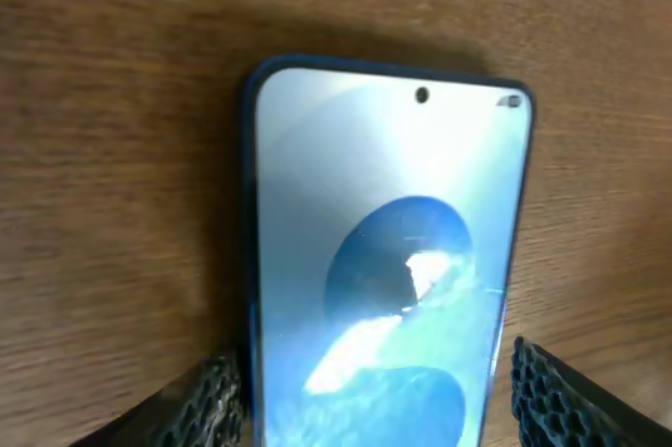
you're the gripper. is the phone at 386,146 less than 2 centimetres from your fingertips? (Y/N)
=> N
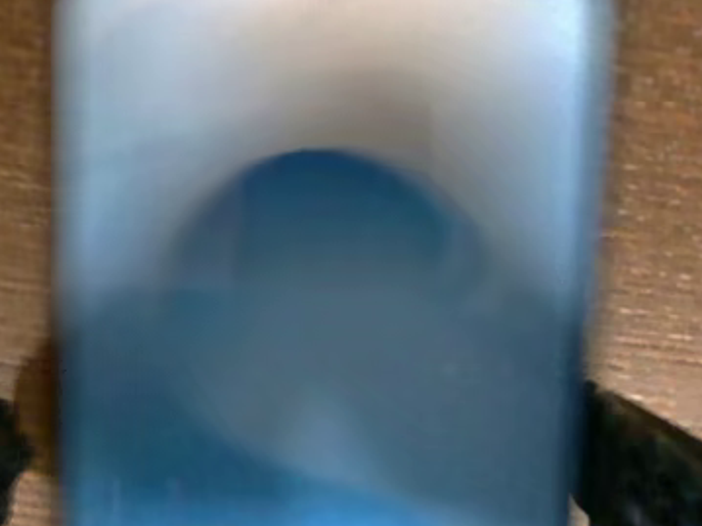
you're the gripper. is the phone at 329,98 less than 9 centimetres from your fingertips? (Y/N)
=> Y
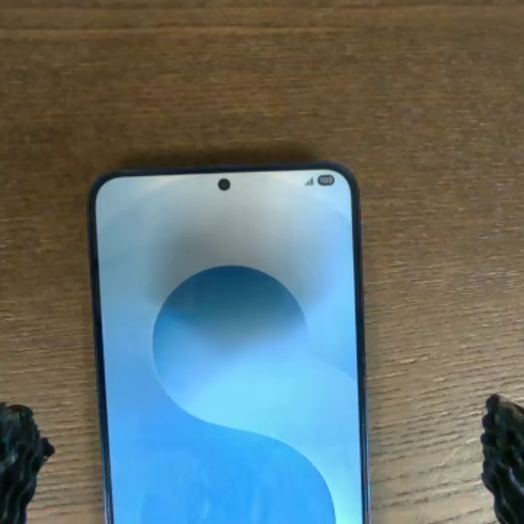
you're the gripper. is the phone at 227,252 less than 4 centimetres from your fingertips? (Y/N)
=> N
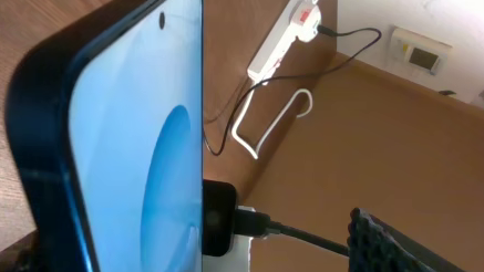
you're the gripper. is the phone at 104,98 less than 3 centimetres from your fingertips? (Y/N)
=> N
